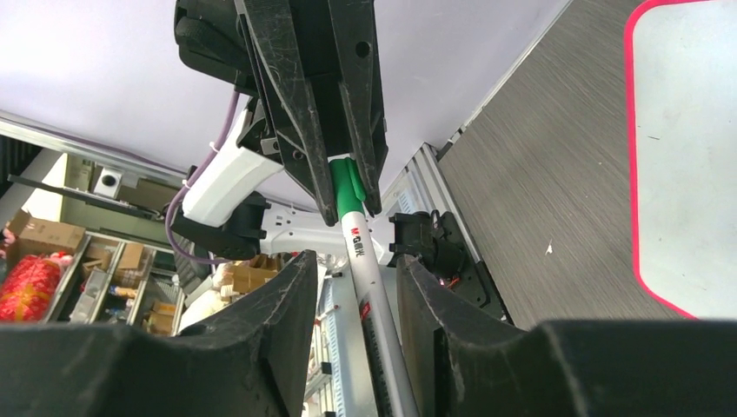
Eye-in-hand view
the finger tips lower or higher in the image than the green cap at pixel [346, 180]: lower
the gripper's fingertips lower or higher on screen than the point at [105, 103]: lower
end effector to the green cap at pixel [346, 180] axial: 4 centimeters
